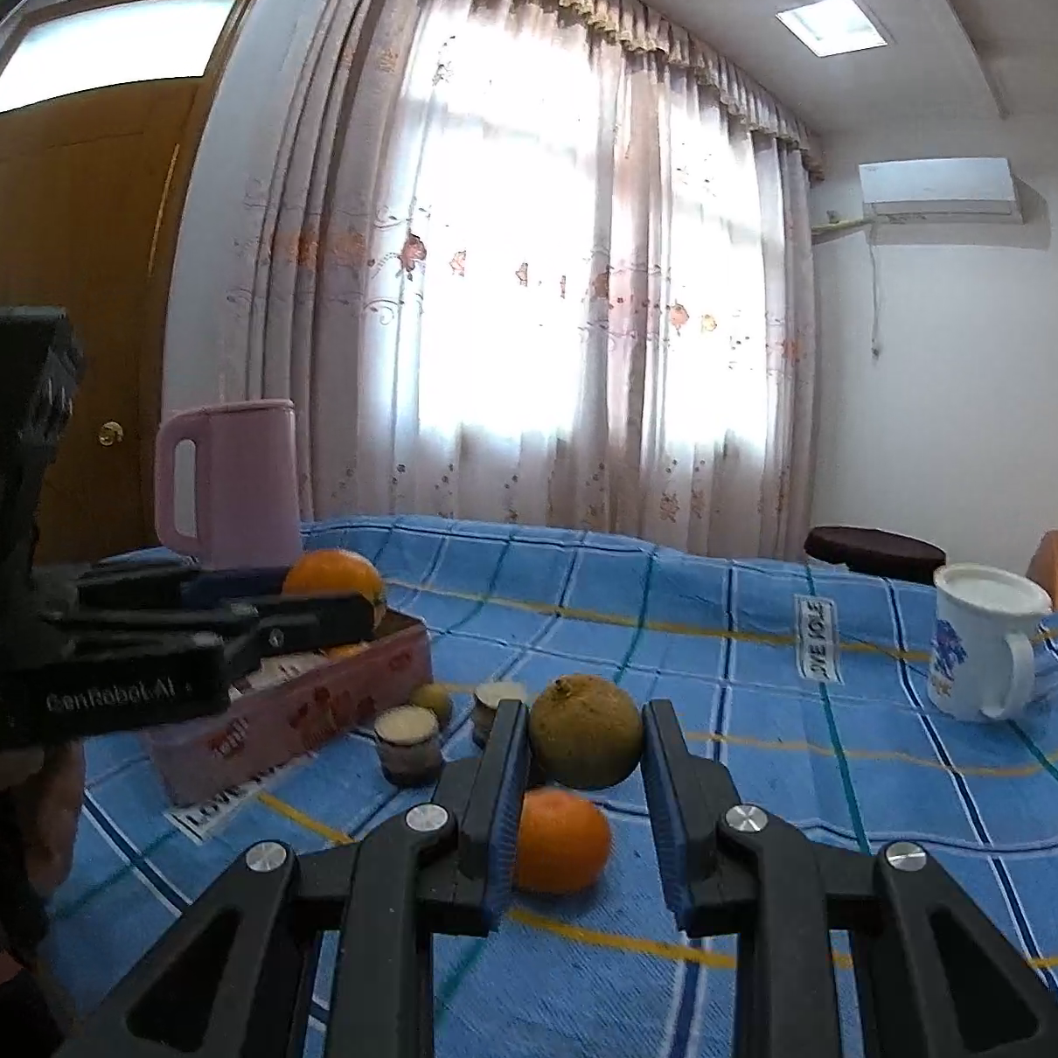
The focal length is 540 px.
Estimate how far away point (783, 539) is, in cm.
237.0
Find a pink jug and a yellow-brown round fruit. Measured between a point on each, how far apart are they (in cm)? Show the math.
Pink jug: at (246, 441), depth ≈ 50.1 cm
Yellow-brown round fruit: at (585, 726), depth ≈ 10.7 cm
Difference across the image ≈ 41.3 cm
Depth difference = 50.1 - 10.7 = 39.4 cm
Straight-line distance = sqrt(difference across the image^2 + depth difference^2) = sqrt(41.3^2 + 39.4^2) = 57.1 cm
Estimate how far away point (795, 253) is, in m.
2.045
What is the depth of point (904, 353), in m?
2.028
